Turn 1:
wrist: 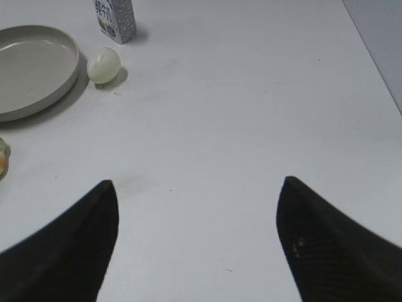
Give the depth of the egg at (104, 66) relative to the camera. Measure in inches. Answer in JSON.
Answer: {"answer_in": 17.7}
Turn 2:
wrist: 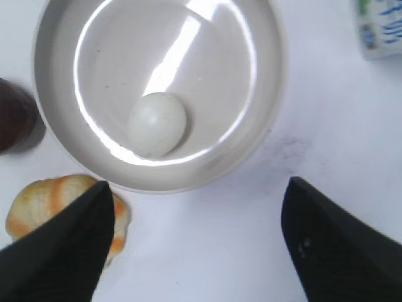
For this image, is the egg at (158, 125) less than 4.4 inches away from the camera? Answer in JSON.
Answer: {"answer": false}
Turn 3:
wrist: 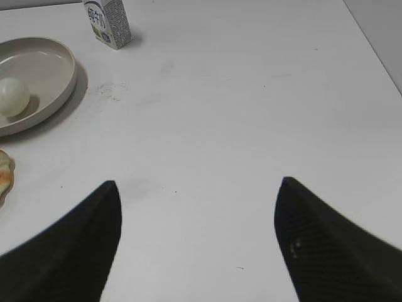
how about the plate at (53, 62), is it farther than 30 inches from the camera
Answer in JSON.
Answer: {"answer": false}
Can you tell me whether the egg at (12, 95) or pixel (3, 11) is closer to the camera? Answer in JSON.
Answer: {"answer": "egg at (12, 95)"}
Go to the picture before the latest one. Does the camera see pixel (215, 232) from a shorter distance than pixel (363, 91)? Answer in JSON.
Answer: {"answer": false}
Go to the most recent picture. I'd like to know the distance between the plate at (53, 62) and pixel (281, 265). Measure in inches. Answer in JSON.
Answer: {"answer_in": 18.2}
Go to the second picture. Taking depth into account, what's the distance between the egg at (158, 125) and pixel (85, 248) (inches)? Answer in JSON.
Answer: {"answer_in": 6.7}
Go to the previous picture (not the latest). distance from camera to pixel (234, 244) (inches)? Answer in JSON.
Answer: {"answer_in": 11.3}
